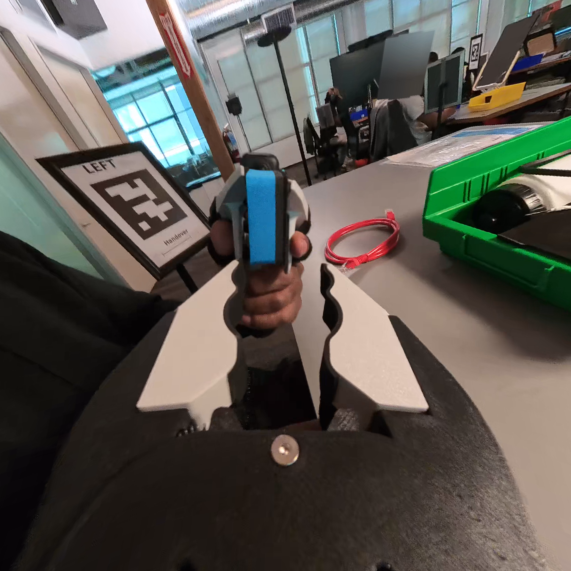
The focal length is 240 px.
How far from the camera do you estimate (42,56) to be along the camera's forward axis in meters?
2.391

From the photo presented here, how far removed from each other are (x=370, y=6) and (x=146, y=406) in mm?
7483

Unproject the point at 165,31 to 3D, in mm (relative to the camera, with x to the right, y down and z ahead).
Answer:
(-1094, -2317, 2184)

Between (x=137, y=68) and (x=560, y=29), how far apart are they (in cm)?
654.8

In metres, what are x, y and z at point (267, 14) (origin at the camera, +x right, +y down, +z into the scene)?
(-0.283, -4.336, 3.836)

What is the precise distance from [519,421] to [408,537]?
0.173m

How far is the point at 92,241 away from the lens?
6.832ft

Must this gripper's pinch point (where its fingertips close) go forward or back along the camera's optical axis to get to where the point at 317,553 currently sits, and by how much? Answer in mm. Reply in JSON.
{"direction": "back", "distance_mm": 114}

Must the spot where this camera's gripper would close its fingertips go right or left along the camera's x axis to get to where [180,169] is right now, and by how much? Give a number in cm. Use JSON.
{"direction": "left", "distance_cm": 219.0}

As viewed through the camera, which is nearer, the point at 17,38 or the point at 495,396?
the point at 495,396

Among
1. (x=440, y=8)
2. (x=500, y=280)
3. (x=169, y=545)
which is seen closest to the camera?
(x=169, y=545)

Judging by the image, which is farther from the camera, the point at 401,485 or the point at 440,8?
the point at 440,8

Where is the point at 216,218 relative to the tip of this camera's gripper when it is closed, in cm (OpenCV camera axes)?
(-5.8, -4.4, 5.4)

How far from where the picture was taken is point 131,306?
0.343m

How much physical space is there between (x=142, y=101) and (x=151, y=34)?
1.717 meters

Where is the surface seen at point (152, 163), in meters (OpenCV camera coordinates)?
(-0.352, -0.325, 0.636)

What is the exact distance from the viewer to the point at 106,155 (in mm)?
553

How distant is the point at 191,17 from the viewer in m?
3.693

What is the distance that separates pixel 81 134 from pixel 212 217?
11.197ft

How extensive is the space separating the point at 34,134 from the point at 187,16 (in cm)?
336.0

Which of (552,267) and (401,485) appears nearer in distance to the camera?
(401,485)

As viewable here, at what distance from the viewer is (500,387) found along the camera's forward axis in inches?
6.67

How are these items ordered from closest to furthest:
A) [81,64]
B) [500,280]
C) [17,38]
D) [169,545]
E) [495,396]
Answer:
[169,545]
[495,396]
[500,280]
[17,38]
[81,64]

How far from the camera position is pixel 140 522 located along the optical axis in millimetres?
41

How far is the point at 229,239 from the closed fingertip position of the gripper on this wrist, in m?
0.070

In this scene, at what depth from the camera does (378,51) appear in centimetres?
446.8

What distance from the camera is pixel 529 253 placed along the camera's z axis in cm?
19.3
